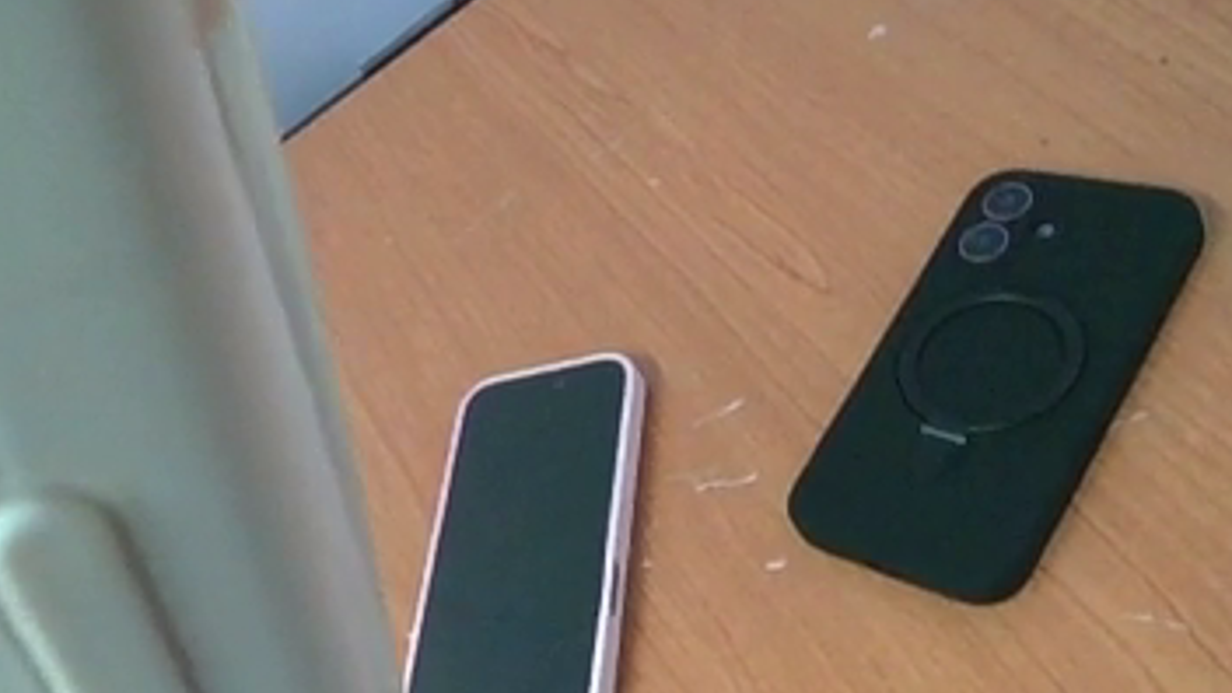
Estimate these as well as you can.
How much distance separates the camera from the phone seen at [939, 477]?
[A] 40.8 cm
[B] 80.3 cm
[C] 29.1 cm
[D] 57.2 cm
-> A
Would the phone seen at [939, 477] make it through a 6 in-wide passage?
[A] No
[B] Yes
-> B
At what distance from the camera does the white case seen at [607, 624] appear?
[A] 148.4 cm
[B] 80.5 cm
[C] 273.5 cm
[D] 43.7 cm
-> D
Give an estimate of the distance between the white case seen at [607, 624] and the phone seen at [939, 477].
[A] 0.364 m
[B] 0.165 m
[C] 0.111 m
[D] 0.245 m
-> C
